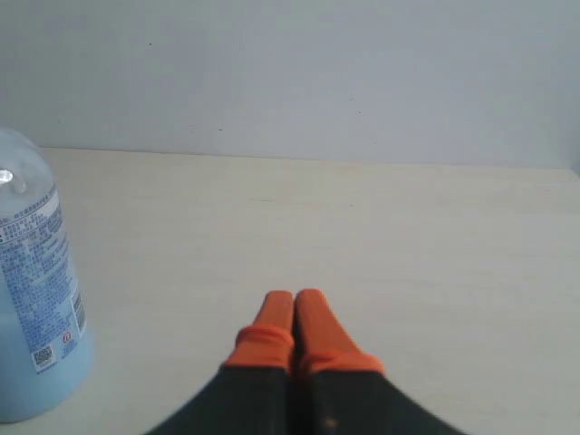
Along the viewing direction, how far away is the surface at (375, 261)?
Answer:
18.3 in
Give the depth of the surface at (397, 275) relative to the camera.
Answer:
17.6 in
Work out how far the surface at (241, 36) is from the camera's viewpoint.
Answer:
23.8 in
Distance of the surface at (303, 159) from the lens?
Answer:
27.0 in
